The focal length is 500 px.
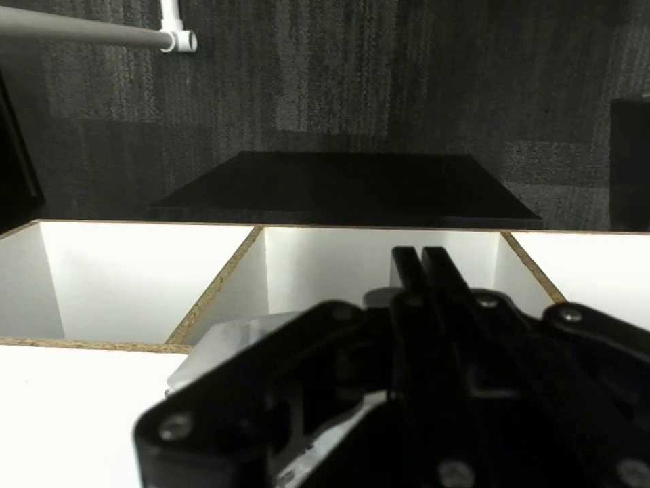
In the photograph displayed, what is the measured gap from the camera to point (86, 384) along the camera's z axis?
35.5 cm

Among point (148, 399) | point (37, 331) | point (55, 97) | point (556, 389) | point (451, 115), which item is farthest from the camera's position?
point (55, 97)

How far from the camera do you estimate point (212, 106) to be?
1.066m

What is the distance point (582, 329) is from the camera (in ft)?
0.375

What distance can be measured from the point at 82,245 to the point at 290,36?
1.978ft

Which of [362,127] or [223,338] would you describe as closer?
[223,338]

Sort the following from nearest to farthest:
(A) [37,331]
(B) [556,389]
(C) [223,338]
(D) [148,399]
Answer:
1. (B) [556,389]
2. (C) [223,338]
3. (D) [148,399]
4. (A) [37,331]

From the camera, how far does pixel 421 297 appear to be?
0.432ft

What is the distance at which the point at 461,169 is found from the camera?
0.904 m

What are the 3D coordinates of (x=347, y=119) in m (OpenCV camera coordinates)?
(0.048, -0.262, 1.047)

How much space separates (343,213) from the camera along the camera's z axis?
63.3 centimetres

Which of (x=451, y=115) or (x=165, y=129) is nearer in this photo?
(x=451, y=115)

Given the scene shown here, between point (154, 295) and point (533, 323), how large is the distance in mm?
606

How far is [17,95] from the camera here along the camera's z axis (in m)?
1.099

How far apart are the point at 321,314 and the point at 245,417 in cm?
3.6

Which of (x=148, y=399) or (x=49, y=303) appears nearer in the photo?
(x=148, y=399)

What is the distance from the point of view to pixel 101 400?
35.8cm

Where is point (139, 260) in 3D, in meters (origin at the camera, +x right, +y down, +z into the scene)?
(-0.241, 0.022, 0.647)

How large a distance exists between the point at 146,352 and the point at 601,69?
100.1 centimetres

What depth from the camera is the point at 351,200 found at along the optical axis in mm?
691

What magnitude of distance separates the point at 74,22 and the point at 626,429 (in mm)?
822

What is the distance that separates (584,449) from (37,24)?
0.759 metres

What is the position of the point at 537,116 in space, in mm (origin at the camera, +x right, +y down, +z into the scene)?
(431, -258, 1007)
